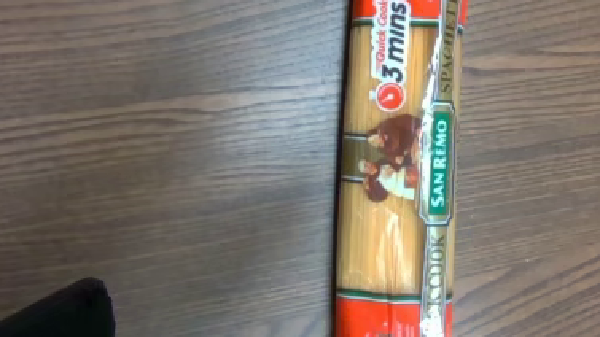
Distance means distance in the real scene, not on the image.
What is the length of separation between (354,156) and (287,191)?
0.181ft

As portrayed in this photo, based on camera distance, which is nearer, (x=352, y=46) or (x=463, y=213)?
(x=352, y=46)

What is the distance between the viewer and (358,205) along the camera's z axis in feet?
1.118

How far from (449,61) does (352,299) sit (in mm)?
169

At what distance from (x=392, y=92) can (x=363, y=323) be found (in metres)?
0.152

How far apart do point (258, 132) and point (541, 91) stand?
218 millimetres

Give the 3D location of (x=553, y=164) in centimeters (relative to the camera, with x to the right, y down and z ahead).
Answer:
(19.8, -0.2, 38.3)

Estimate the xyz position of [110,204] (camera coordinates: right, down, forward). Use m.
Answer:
(-0.119, 0.022, 0.355)

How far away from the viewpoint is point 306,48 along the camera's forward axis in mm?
357

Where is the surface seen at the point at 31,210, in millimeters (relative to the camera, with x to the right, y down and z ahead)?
(-165, 25, 350)

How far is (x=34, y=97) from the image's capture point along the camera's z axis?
0.344 metres

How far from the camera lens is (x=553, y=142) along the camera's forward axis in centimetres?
38.2

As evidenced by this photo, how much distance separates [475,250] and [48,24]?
0.329 metres

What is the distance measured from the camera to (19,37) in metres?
0.340

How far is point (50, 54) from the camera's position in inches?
13.49

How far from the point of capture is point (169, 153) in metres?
0.355

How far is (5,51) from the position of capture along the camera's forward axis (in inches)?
13.39

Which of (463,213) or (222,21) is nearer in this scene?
(222,21)

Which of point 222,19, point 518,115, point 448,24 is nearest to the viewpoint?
point 448,24

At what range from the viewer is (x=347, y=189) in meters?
0.345

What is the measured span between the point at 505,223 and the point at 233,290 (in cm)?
20.5

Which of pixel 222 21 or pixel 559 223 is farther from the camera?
pixel 559 223

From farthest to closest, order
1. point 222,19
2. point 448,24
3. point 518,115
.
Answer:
1. point 518,115
2. point 222,19
3. point 448,24
